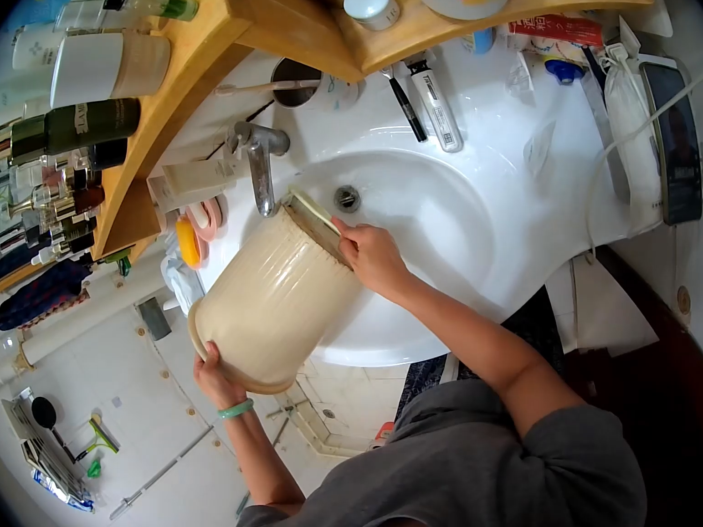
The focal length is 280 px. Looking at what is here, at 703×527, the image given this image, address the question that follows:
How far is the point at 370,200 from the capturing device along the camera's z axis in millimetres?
560

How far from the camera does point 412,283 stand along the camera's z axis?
36.4 cm

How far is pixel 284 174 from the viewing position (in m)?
0.459

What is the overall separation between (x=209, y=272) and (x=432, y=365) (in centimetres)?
61.6

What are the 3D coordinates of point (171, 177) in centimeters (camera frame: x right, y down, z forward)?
(-27.8, -13.0, 34.9)

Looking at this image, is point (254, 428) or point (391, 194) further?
point (391, 194)

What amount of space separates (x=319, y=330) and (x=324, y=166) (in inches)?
13.40

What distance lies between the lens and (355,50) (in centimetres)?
17.5

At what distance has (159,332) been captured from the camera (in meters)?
1.369

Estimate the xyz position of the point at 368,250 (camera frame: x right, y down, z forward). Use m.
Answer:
(0.023, -0.017, 0.364)

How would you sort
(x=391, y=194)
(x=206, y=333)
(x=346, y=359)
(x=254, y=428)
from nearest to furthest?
1. (x=254, y=428)
2. (x=206, y=333)
3. (x=391, y=194)
4. (x=346, y=359)

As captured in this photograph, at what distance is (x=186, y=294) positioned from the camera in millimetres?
697

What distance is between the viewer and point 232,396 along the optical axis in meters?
0.371

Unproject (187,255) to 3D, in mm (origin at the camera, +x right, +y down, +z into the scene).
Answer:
(-423, -20, 632)

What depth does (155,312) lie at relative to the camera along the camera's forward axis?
135.5cm

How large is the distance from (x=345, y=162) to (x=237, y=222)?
0.276 metres

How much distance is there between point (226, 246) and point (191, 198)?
20.5 centimetres

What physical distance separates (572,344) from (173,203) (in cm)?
170.6

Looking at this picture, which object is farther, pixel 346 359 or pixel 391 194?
pixel 346 359

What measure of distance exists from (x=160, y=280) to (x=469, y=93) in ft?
5.565

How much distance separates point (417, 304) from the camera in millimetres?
351

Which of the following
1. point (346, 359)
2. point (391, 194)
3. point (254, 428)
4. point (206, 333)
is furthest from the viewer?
point (346, 359)
